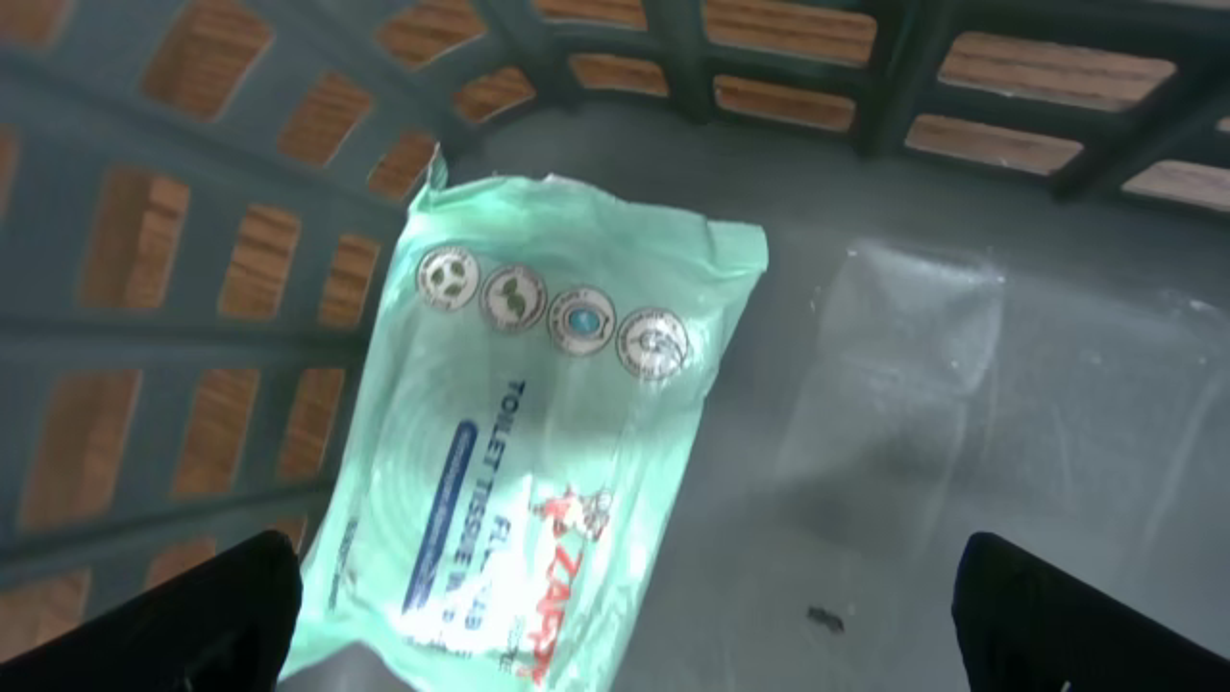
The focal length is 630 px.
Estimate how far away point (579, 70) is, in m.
0.125
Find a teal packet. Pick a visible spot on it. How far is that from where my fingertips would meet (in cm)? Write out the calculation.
Where the fingertips would meet: pixel (611, 568), depth ≈ 9.5 cm
Teal packet: pixel (565, 296), depth ≈ 13.4 cm
Ahead = object depth - fingertip depth = 13.4 - 9.5 = 3.9 cm
Right of the fingertips ≈ -1.0 cm
Down from the fingertips ≈ -4.5 cm
Total distance = √(ahead² + right² + down²) = √(3.9² + (-1.0)² + (-4.5)²) = 6.0 cm
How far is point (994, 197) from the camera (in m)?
0.119
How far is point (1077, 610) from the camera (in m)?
0.068
